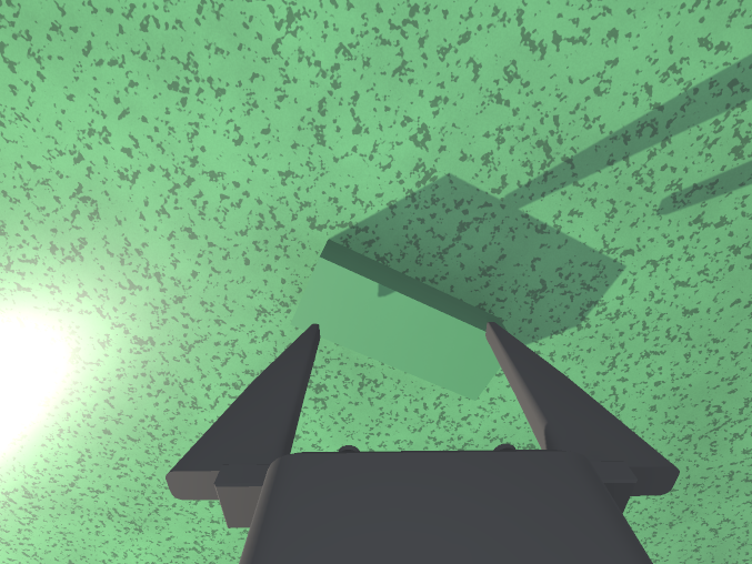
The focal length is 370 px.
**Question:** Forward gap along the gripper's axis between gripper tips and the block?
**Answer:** about 13 mm

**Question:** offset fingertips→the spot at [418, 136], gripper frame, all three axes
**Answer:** right by 7 mm, up by 74 mm, forward by 45 mm

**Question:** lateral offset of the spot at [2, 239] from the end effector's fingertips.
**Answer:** left by 200 mm

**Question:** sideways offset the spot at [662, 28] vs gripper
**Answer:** right by 104 mm

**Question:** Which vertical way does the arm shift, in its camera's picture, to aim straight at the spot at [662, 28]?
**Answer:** up

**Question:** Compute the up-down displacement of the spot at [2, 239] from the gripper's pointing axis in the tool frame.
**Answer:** up by 26 mm

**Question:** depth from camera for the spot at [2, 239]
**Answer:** about 189 mm

